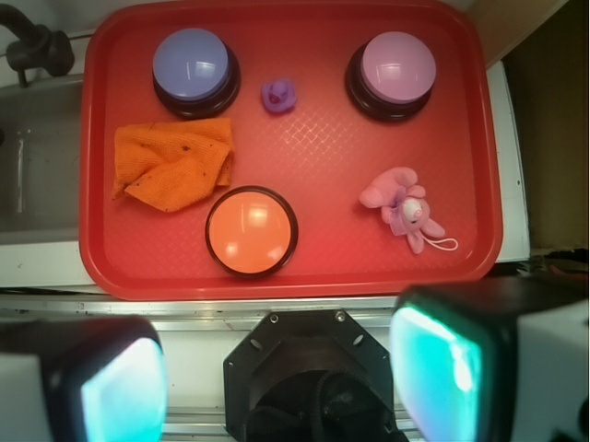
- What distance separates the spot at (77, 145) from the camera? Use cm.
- roughly 30.5 cm
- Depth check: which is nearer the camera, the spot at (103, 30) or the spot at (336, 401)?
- the spot at (336, 401)
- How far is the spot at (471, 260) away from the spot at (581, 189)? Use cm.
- roughly 11.6 cm
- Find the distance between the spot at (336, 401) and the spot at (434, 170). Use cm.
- roughly 23.5 cm
